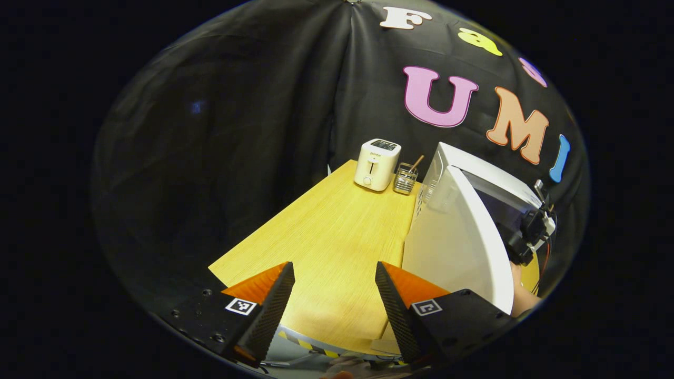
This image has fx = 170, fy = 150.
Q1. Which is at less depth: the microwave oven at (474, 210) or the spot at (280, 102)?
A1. microwave oven at (474, 210)

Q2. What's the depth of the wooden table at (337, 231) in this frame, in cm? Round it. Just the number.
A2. 40

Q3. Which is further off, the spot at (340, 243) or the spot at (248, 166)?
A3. spot at (248, 166)

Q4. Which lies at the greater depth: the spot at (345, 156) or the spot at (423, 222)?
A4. spot at (345, 156)

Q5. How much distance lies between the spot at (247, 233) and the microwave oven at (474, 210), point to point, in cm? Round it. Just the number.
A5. 66

